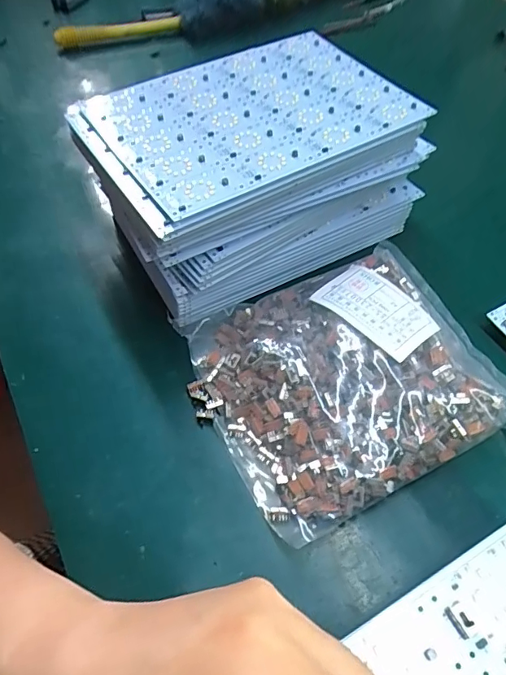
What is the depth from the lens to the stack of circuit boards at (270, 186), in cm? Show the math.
Opposite edges: (130, 247), (434, 107)
Physical size parallel to the image plane ≈ 29.8 cm
Apparent size = √((434 - 130)² + (247 - 107)²) = 335 px
Focal length ≈ 490 px
Depth = focal length × physical size / apparent size = 490 × 29.8 / 335 = 43.6 cm
